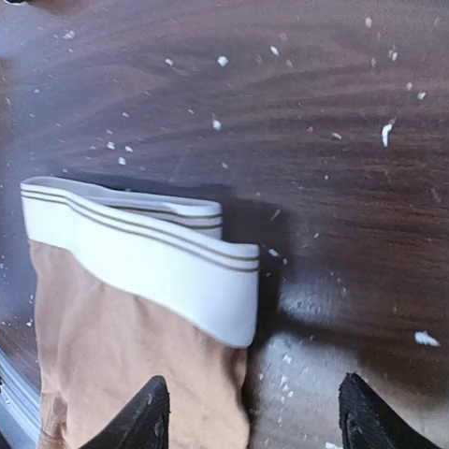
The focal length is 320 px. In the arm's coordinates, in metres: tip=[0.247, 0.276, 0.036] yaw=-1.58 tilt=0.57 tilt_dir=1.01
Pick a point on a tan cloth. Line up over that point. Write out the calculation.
Tan cloth: at (105, 339)
Going straight down, the gripper lands at: (285, 357)
Error right in the picture ≈ -0.095 m
Error up in the picture ≈ -0.012 m, ignoring height (the point only appears above the landing spot because of the viewpoint)
Picture right, in the arm's axes = (cos(yaw), sin(yaw)) = (cos(-1.58), sin(-1.58)) = (-0.009, -1.000)
Picture up, in the arm's axes = (-sin(yaw), cos(yaw)) = (1.000, -0.009)
Move = error right * picture right + error up * picture up = -0.095 * (-0.009, -1.000) + (-0.012) * (1.000, -0.009) = (-0.011, 0.095) m
New position = tip + move = (0.247, 0.276) + (-0.011, 0.095) = (0.236, 0.371) m
Distance to move = sqrt((-0.011)^2 + 0.095^2) = 0.096 m
Lined up before the move (within 0.02 m)? 0.096 >= 0.02, so no
